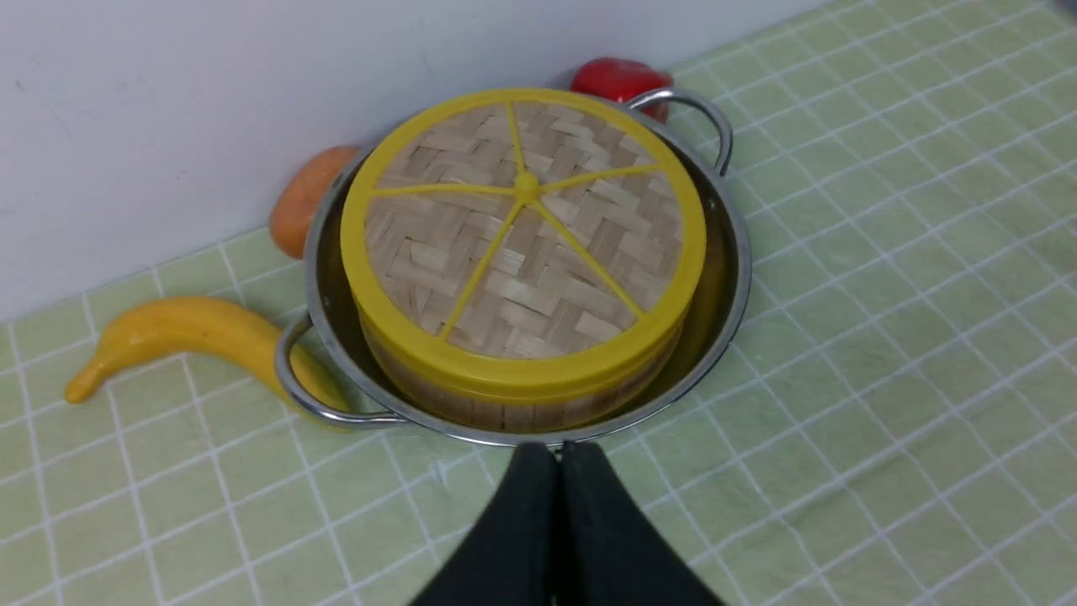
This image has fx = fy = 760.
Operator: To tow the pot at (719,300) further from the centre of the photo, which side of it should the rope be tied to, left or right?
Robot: Right.
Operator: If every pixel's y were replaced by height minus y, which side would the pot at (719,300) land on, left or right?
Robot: Right.
